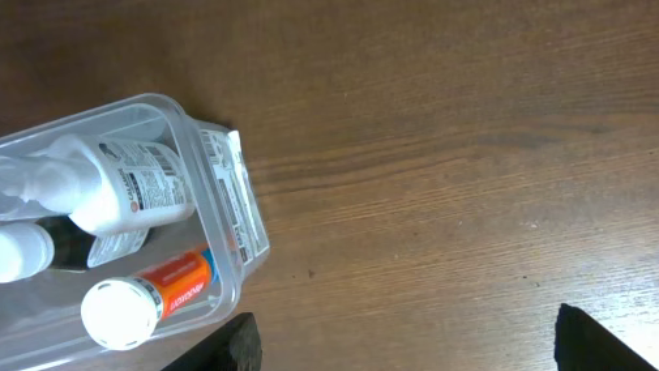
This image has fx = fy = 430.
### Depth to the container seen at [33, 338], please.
Close to 35 cm.

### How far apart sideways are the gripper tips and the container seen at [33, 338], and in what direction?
It comes to 30 cm to the left.

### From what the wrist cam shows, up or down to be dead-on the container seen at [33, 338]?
In the picture, down.

